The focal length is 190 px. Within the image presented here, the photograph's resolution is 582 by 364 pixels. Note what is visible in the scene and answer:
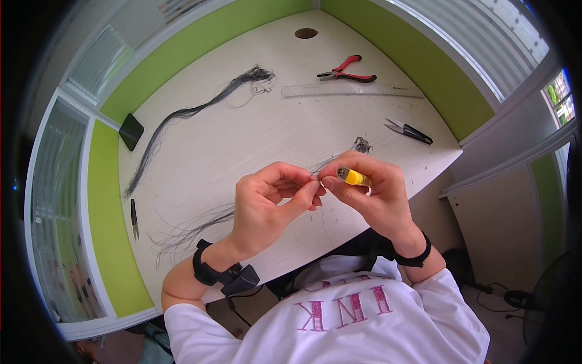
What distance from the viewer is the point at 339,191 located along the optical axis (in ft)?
0.572

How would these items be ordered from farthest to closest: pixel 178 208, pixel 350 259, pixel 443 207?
pixel 443 207 → pixel 350 259 → pixel 178 208

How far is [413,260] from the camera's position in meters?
0.221

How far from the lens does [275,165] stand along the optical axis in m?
0.183

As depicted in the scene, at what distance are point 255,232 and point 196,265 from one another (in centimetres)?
11.9

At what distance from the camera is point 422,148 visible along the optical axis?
0.291 metres

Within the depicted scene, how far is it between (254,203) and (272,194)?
0.133 ft

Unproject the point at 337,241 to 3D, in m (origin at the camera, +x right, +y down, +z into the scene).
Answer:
(0.058, 0.097, 0.273)

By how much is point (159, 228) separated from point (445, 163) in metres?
0.608

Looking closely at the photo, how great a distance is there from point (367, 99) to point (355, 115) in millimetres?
47

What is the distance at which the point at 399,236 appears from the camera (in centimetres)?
17.4

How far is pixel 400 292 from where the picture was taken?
199mm

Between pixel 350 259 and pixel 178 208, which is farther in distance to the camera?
pixel 350 259

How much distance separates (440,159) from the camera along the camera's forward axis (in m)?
0.284

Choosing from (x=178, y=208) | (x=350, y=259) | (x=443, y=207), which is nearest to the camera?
(x=178, y=208)

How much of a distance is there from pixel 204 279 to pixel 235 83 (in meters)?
0.385

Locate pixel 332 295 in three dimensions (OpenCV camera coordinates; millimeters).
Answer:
(49, 173, 235)

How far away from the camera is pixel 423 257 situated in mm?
212

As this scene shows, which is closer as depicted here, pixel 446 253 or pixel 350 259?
pixel 350 259

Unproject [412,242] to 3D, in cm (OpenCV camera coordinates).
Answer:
(13.3, 7.5, 18.1)

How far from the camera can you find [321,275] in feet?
1.188

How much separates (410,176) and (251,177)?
0.263m
